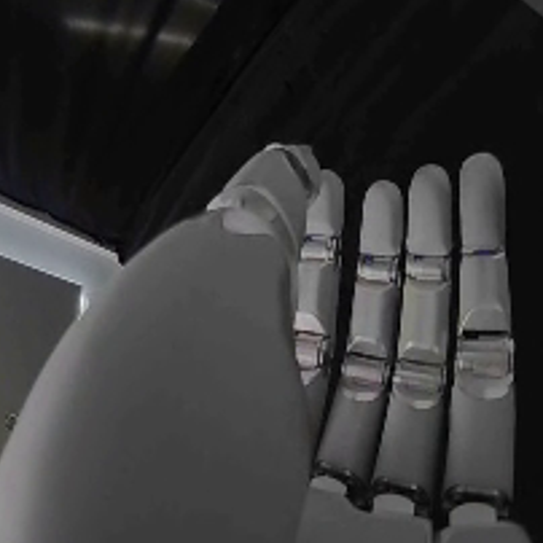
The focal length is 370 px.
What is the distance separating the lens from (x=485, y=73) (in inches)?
20.31

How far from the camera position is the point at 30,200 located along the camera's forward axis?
1111mm

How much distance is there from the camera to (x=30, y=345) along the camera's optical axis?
3.259 ft

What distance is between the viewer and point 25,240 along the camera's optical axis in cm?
106.3

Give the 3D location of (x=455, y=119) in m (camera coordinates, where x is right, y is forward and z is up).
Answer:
(0.309, 0.548, 0.200)

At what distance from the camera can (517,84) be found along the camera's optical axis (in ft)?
1.567

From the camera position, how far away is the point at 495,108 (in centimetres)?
50.0

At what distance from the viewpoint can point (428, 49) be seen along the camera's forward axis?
0.598m

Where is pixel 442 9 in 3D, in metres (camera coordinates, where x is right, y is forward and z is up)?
(0.333, 0.589, 0.396)

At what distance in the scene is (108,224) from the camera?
125.9 cm

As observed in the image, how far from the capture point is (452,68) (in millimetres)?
558
